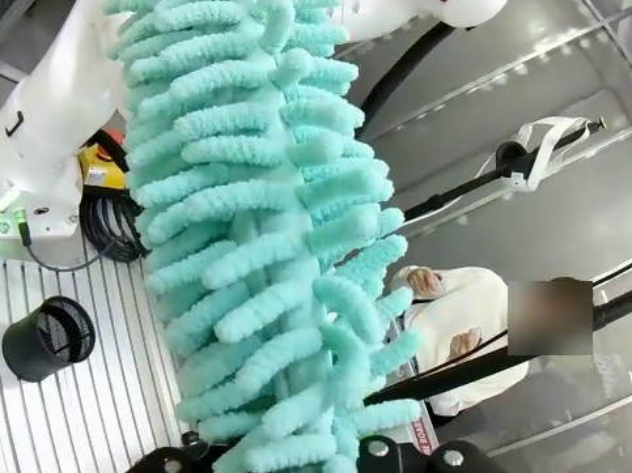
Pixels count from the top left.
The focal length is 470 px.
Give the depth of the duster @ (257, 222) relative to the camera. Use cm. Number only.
11.5

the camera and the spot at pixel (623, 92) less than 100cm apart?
no

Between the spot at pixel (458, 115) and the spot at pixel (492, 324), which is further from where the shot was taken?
spot at pixel (458, 115)

